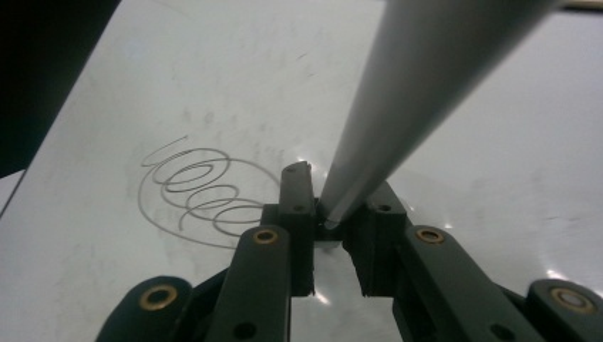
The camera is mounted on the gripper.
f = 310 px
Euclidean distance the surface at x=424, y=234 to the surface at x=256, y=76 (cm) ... 13
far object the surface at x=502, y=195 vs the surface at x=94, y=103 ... surface at x=94, y=103
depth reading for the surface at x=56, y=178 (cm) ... 24
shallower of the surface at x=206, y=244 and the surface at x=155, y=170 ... surface at x=206, y=244
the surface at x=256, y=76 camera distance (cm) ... 17
